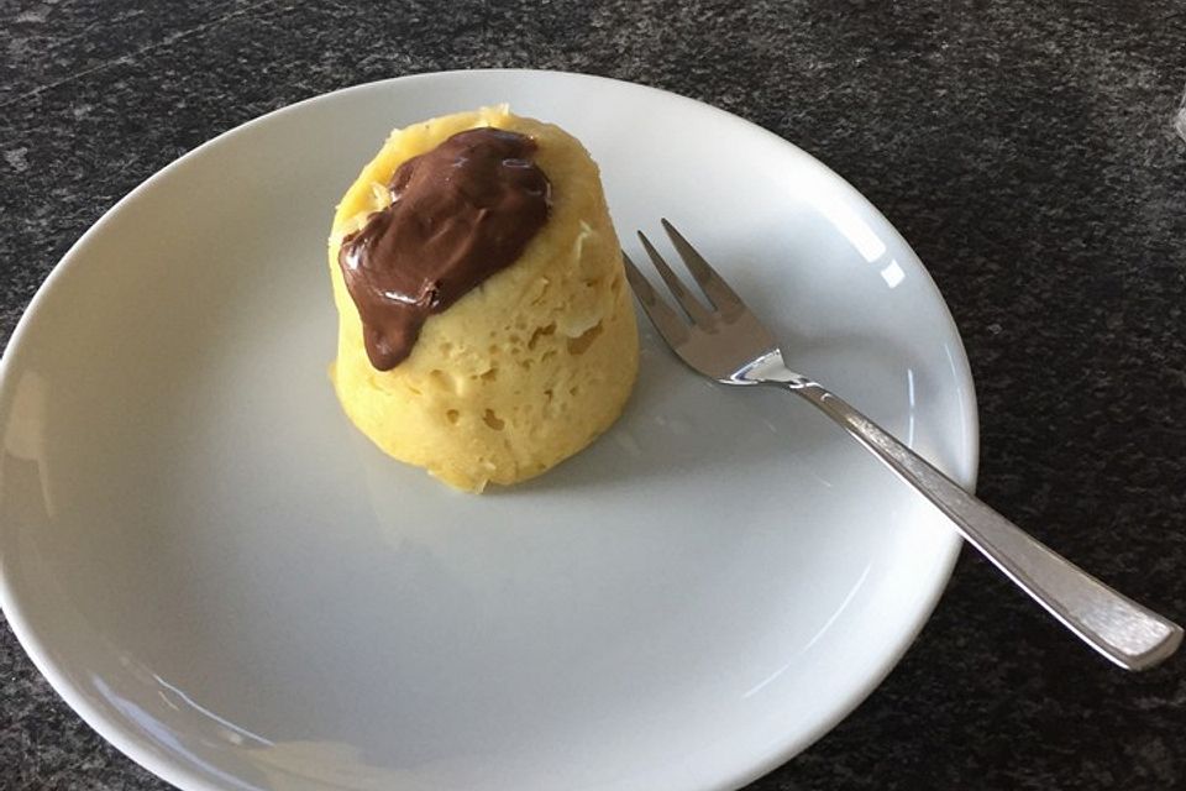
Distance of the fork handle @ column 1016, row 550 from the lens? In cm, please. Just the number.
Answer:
33.7
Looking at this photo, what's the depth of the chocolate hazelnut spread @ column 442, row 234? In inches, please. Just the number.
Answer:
14.4
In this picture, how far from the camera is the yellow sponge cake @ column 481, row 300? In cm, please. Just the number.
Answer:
37.2
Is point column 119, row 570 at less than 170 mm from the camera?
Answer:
No.
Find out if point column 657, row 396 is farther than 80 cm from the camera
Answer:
No.
